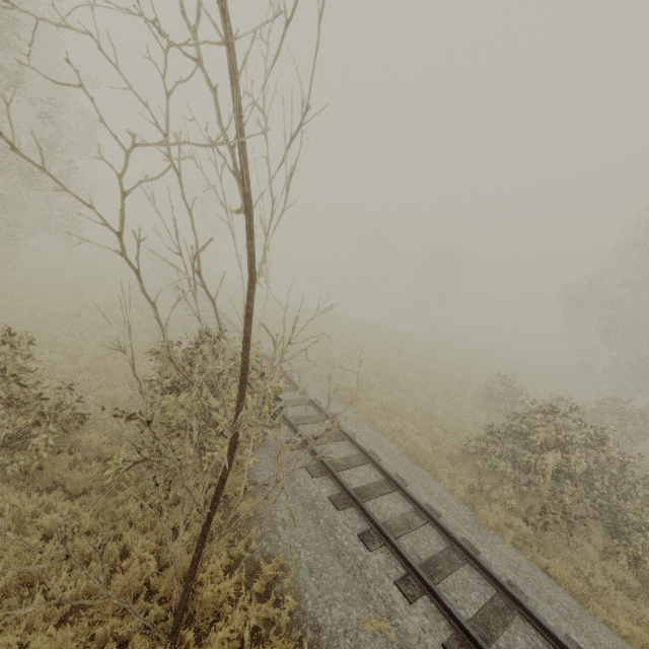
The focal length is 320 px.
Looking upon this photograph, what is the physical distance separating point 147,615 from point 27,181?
12482 mm

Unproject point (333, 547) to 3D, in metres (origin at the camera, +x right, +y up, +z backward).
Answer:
(0.17, -4.38, -6.39)

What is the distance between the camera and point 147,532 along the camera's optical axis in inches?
233

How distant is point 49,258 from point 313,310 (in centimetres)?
1925

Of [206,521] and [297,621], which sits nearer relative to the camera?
[206,521]

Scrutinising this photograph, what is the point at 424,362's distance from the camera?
79.3ft

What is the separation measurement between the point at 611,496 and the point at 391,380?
9.51m

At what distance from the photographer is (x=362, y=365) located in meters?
18.8

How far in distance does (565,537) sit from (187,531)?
10.2 metres

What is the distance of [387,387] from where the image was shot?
16.5 m

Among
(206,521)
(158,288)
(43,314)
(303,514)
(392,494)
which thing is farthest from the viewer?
(158,288)

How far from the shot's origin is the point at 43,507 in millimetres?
5809

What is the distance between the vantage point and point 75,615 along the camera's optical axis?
472 cm

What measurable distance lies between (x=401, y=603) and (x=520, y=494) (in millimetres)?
6971

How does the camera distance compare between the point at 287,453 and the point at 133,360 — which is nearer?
the point at 133,360

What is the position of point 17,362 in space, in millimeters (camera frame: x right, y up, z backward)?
(-5934, -736, -6277)

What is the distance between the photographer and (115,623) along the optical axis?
14.8ft

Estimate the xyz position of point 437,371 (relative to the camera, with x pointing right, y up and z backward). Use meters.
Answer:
(7.67, -3.20, -22.00)

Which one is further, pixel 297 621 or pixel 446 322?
pixel 446 322

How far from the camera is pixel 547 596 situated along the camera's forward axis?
6.75m

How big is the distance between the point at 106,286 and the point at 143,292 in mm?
18469

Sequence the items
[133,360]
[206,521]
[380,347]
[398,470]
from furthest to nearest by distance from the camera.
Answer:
[380,347] → [398,470] → [206,521] → [133,360]

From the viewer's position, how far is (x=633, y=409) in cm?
1675
